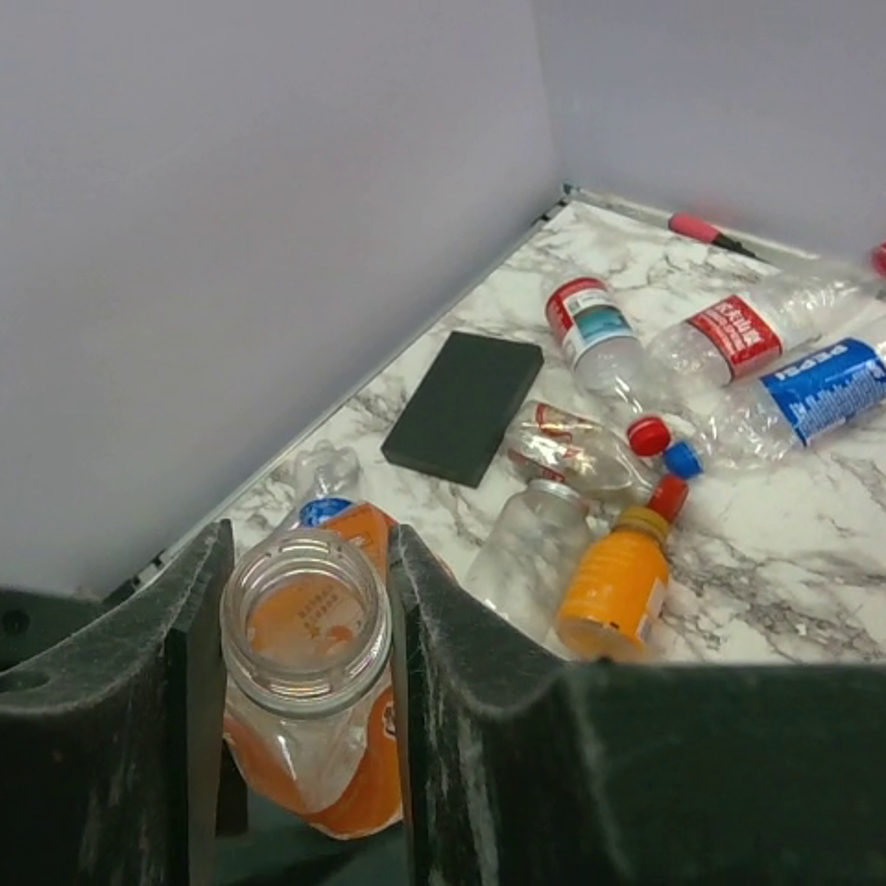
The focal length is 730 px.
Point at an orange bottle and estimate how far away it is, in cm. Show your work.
Location: (613, 598)
Edge pixels: (587, 553), (669, 581)
Apparent size = sqrt((669 - 587)^2 + (581 - 553)^2) = 87 px
Actual size: about 5.9 cm
Depth = focal length * actual size / apparent size = 730 * 5.9 / 87 = 49.5 cm
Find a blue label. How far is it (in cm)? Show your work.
Location: (835, 383)
Edge pixels: (811, 354), (848, 418)
Apparent size = sqrt((848 - 811)^2 + (418 - 354)^2) = 74 px
Actual size: about 5.7 cm
Depth = focal length * actual size / apparent size = 730 * 5.7 / 74 = 56.2 cm
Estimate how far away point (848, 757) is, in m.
0.032
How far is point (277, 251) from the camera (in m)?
0.703
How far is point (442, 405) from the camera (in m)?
0.708
